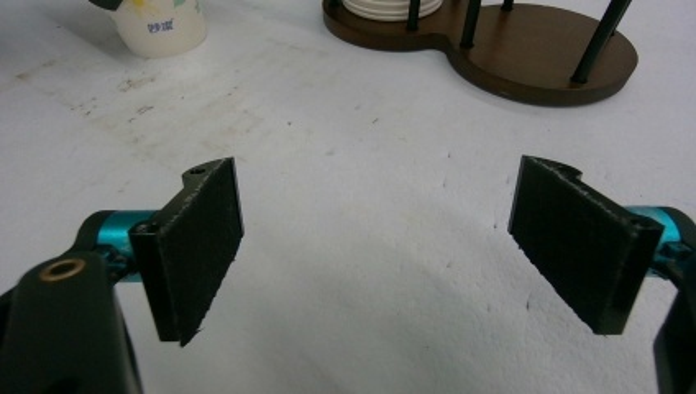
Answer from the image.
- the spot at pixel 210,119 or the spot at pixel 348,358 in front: the spot at pixel 348,358
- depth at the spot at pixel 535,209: 9.4 cm
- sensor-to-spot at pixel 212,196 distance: 8.8 cm
